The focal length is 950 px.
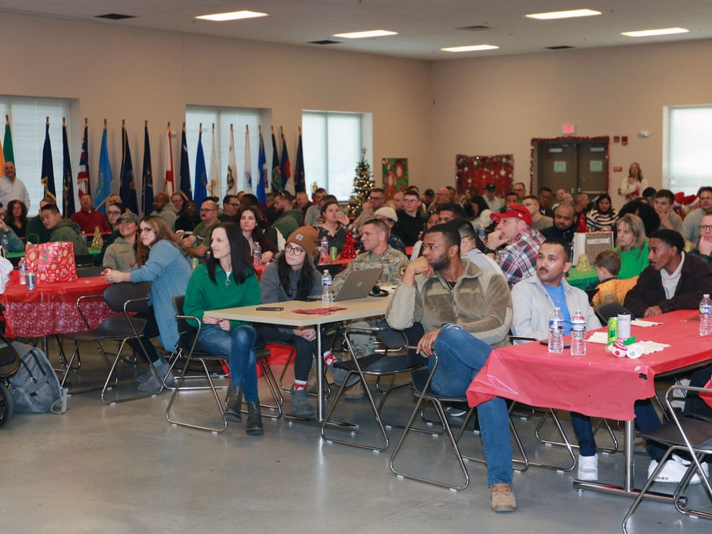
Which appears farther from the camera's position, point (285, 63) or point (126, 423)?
point (285, 63)

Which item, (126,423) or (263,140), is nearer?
(126,423)

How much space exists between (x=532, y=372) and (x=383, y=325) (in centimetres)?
214

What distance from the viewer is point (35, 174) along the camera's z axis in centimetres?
1370

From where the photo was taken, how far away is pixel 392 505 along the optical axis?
4.40 m

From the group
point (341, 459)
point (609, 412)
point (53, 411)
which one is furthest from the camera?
point (53, 411)

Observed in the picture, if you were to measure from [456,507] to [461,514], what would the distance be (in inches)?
3.6

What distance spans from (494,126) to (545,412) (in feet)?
44.2

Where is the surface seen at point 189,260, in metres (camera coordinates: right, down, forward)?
(-1.22, -0.05, 6.95)

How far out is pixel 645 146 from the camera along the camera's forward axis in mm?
17108

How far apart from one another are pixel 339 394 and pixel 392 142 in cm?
1356

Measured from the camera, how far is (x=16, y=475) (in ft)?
16.2

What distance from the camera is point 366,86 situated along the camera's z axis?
17984 mm

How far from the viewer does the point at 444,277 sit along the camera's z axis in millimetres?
4974

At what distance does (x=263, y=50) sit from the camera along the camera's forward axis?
1607 cm

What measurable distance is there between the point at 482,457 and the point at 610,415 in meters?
1.35

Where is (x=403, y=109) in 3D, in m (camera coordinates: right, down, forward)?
(0.94, -3.13, 18.89)

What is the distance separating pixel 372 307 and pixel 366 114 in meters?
12.8

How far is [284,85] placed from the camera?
54.1 ft

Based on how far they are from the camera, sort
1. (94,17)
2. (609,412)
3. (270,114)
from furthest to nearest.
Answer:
(270,114), (94,17), (609,412)

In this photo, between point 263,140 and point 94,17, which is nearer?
point 94,17

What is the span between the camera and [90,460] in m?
5.20

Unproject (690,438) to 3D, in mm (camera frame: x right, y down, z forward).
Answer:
(1348, 690, 3822)
